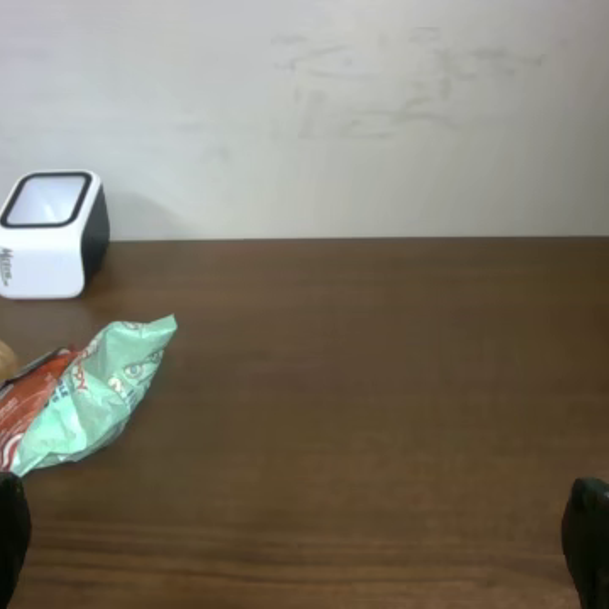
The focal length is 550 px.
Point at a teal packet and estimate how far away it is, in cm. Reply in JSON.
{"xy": [104, 381], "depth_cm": 32.8}
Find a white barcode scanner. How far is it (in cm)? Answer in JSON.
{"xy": [48, 239], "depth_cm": 49.5}
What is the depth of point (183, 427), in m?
0.36
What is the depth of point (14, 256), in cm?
49.7
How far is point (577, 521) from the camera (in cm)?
9.1
